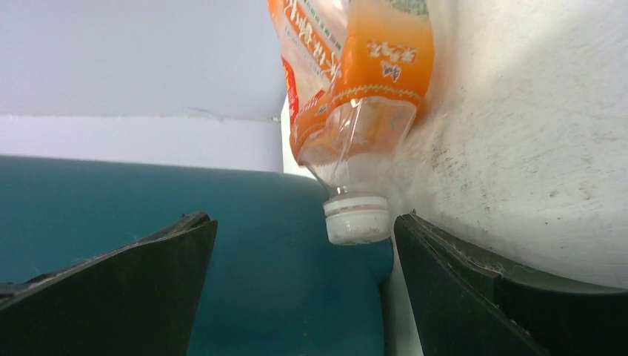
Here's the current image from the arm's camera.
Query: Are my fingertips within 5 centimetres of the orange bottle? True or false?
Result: false
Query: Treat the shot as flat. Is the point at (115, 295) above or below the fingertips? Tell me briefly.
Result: In the shot, the point at (115, 295) is below the fingertips.
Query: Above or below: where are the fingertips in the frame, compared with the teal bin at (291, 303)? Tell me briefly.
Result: The fingertips appear above the teal bin at (291, 303) in the frame.
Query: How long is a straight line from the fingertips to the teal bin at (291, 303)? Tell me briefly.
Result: The gap is 4.5 centimetres.
